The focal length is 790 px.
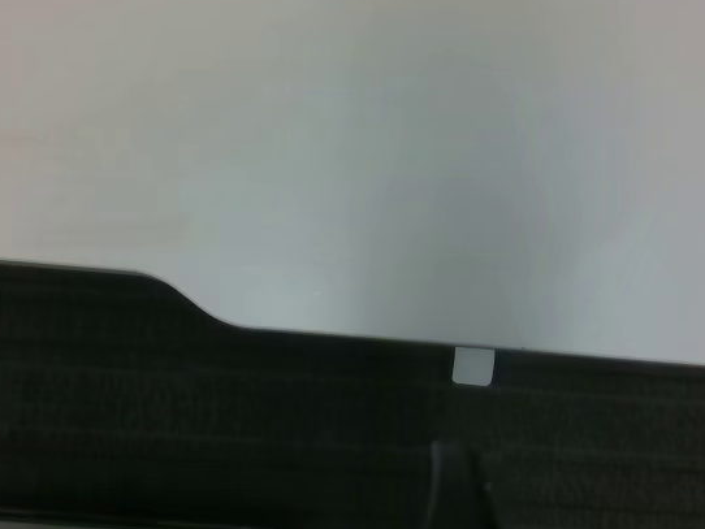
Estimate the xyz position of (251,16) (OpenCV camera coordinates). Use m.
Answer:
(-0.057, -0.140, 0.449)

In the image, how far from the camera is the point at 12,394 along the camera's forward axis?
3.920 ft

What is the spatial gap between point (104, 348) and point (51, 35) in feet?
2.732

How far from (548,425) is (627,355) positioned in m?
0.838

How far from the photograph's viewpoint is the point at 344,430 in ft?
3.972

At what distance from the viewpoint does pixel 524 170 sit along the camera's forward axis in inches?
17.47

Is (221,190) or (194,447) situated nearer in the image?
(221,190)

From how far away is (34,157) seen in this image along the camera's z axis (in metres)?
0.433

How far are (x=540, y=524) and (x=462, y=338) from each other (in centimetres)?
89.8

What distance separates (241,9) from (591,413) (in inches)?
38.22

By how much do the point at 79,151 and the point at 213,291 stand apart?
107 mm

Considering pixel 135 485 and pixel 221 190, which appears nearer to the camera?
pixel 221 190

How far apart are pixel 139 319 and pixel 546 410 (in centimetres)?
64.4

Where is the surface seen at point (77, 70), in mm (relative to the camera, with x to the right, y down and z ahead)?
(-152, -107, 441)

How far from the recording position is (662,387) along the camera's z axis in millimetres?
1242

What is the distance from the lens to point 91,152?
0.435 meters

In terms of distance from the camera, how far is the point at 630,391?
1.239 meters

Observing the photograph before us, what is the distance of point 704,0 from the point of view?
0.463 m

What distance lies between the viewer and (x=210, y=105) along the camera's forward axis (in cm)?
44.1

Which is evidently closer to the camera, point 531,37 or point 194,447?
point 531,37

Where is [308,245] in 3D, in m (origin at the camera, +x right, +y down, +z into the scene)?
(-0.024, -0.011, 0.433)
